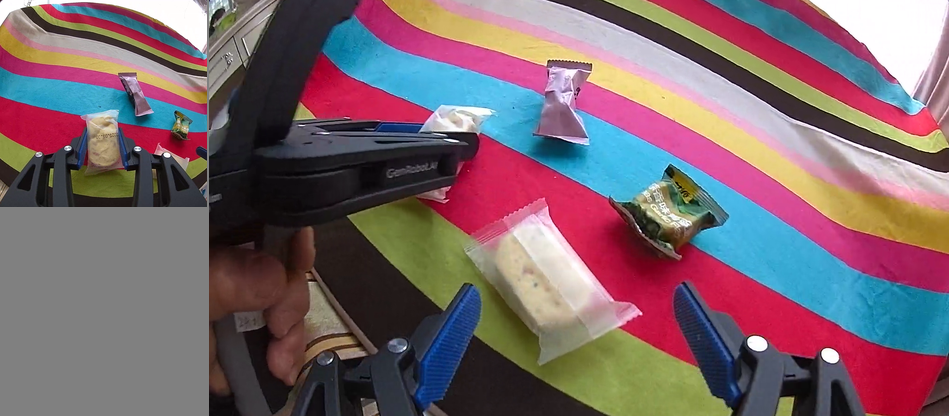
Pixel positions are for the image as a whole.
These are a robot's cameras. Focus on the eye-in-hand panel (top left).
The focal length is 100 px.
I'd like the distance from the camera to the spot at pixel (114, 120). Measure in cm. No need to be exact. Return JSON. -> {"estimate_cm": 12}
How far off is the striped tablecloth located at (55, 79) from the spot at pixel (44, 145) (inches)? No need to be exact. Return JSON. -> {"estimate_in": 5}
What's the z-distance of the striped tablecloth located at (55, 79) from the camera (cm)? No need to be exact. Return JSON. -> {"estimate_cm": 17}
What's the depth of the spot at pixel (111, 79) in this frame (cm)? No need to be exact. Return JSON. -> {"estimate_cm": 19}
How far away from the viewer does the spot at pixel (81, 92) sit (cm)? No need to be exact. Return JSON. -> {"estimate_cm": 16}
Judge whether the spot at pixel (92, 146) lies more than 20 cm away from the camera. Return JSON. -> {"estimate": false}
